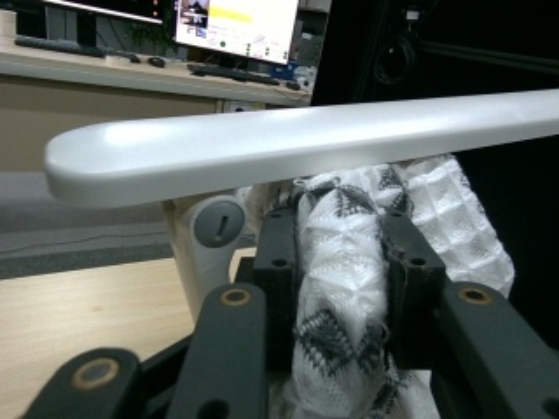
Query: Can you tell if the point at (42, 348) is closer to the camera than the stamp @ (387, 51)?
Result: I can't tell, because I don't see any stamp.
Query: How far are the cloth @ (345, 288) and the point at (554, 245) from each other?
Result: 1.181 m
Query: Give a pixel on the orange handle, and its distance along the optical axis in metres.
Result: I can't spot any orange handle.
